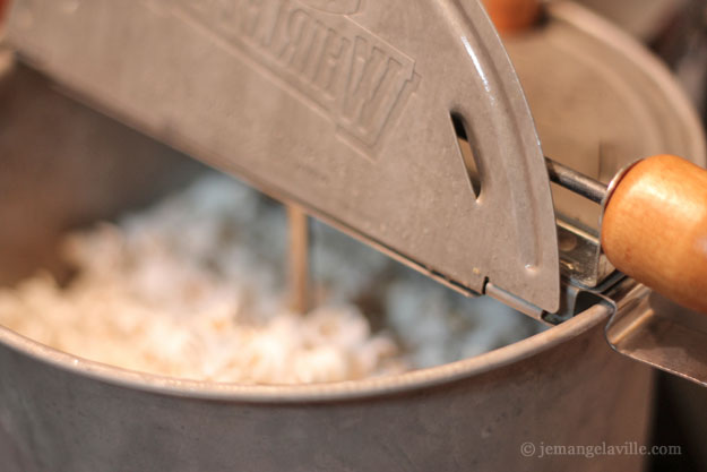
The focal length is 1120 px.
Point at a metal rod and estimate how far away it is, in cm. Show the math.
Pixel: (299, 259)
Edge pixels: (296, 206), (300, 312)
Apparent size = √((300 − 296)² + (312 − 206)²) = 106 px
Real size ≈ 4.1 cm
Depth = focal length × real size / apparent size = 1120 × 4.1 / 106 = 43.3 cm
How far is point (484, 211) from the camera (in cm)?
32.7
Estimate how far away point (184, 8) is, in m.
0.376
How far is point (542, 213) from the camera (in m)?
0.319
